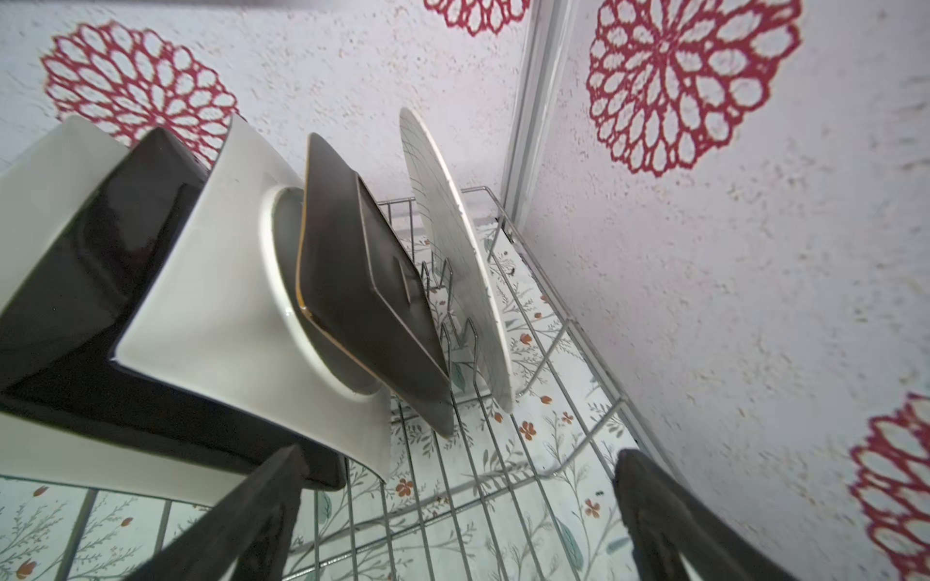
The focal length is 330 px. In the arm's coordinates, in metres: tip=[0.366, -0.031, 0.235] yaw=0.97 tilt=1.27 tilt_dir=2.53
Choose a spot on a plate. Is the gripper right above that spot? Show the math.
Plate: at (214, 335)
Spot straight below the gripper: (449, 576)
Error right in the picture ≈ -0.105 m
Error up in the picture ≈ 0.054 m
Picture right, in the arm's axes = (cos(yaw), sin(yaw)) = (cos(0.97), sin(0.97)) = (0.565, 0.825)
Picture up, in the arm's axes = (-sin(yaw), cos(yaw)) = (-0.825, 0.565)
Move = error right * picture right + error up * picture up = -0.105 * (0.565, 0.825) + 0.054 * (-0.825, 0.565) = (-0.104, -0.056) m
Goal = tip + move = (0.366, -0.031) + (-0.104, -0.056) = (0.262, -0.087) m
Length of the move = sqrt((-0.104)^2 + (-0.056)^2) = 0.118 m
Lined up (within 0.02 m)? 0.118 >= 0.02, so no
